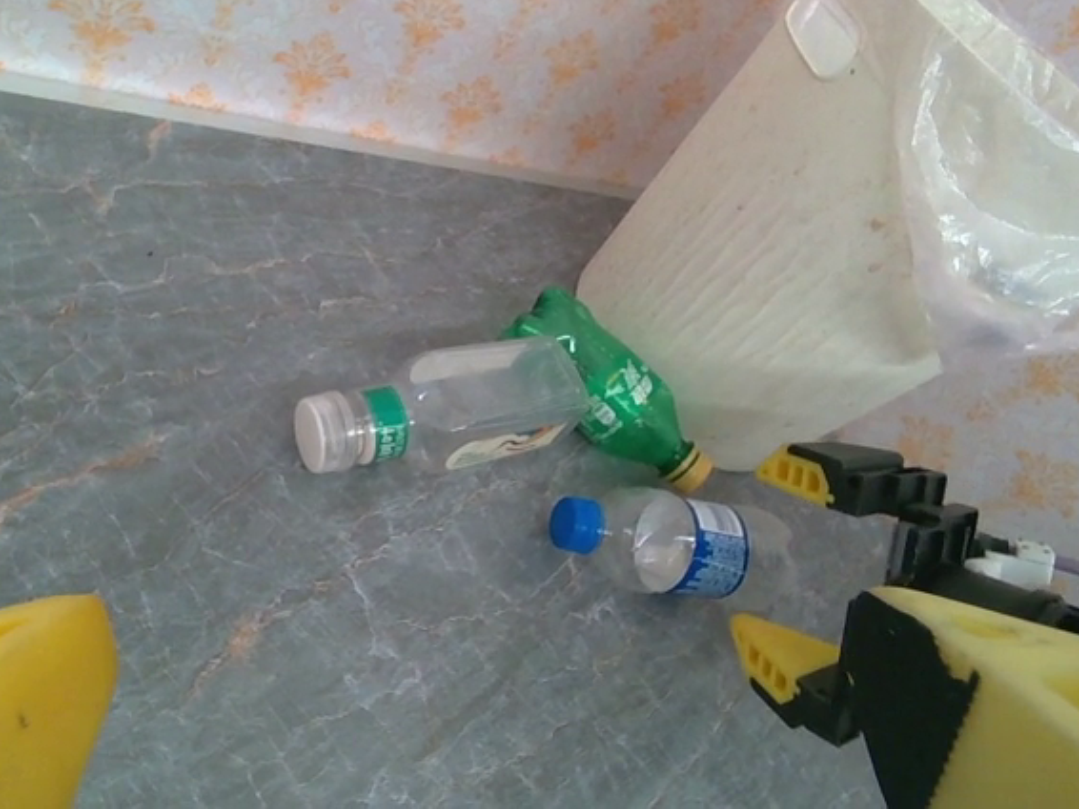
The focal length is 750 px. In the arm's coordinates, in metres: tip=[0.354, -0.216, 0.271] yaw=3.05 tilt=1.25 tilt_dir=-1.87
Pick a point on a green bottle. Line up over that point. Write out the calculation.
Green bottle: pixel (607, 395)
Spot straight below the gripper: below the picture
Offset right in the picture ≈ 0.213 m
Offset up in the picture ≈ 0.263 m
Picture right, in the arm's axes = (cos(yaw), sin(yaw)) = (cos(3.05), sin(3.05)) = (-0.996, 0.091)
Picture up, in the arm's axes = (-sin(yaw), cos(yaw)) = (-0.091, -0.996)
Move = offset right * picture right + offset up * picture up = 0.213 * (-0.996, 0.091) + 0.263 * (-0.091, -0.996) = (-0.236, -0.243) m
Goal = tip + move = (0.354, -0.216) + (-0.236, -0.243) = (0.118, -0.459) m
Distance to move = sqrt((-0.236)^2 + (-0.243)^2) = 0.339 m
Already lined up (within 0.02 m)? 0.339 >= 0.02, so no
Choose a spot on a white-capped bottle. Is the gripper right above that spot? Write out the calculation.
White-capped bottle: pixel (437, 414)
Spot straight below the gripper: below the picture
Offset right in the picture ≈ 0.097 m
Offset up in the picture ≈ 0.206 m
Picture right, in the arm's axes = (cos(yaw), sin(yaw)) = (cos(3.05), sin(3.05)) = (-0.996, 0.091)
Picture up, in the arm's axes = (-sin(yaw), cos(yaw)) = (-0.091, -0.996)
Move = offset right * picture right + offset up * picture up = 0.097 * (-0.996, 0.091) + 0.206 * (-0.091, -0.996) = (-0.115, -0.196) m
Goal = tip + move = (0.354, -0.216) + (-0.115, -0.196) = (0.239, -0.412) m
Distance to move = sqrt((-0.115)^2 + (-0.196)^2) = 0.227 m
Lined up (within 0.02 m)? 0.227 >= 0.02, so no
